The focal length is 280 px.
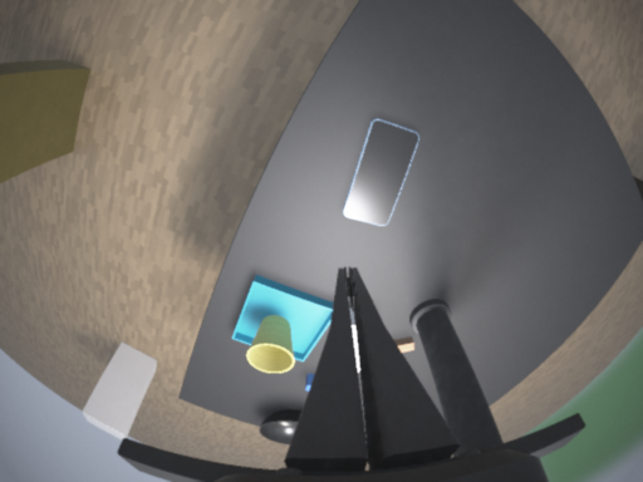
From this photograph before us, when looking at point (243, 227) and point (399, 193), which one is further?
point (243, 227)

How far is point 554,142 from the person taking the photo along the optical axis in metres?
0.375

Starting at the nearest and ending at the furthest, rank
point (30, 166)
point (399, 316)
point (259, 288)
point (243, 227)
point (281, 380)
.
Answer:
point (243, 227) → point (259, 288) → point (399, 316) → point (281, 380) → point (30, 166)

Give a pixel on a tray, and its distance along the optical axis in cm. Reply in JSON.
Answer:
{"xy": [286, 308], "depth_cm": 53.9}

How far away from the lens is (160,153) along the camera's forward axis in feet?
3.496

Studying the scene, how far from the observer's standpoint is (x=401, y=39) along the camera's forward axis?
1.049ft

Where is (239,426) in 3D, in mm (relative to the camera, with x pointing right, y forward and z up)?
(-780, 2209, -1756)

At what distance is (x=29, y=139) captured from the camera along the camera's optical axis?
0.670 metres

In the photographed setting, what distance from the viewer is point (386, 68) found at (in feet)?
1.122

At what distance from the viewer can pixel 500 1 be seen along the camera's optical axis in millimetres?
269

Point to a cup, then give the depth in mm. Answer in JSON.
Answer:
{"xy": [270, 355], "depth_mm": 532}

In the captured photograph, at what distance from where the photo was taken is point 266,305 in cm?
53.6

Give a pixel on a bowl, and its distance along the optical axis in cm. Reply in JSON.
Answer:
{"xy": [280, 428], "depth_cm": 77.0}

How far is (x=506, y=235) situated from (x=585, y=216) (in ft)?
0.815

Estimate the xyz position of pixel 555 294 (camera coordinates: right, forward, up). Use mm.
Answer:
(605, 547, -138)

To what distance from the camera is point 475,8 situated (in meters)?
0.282

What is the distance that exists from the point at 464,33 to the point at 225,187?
1.052 metres

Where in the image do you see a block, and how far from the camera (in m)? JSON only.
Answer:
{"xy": [405, 344], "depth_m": 0.571}

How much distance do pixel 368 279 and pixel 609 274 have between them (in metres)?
0.775

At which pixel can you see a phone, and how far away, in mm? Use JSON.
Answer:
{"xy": [381, 172], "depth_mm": 408}

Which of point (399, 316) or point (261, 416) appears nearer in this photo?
point (399, 316)

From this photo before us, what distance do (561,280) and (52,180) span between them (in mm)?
2277
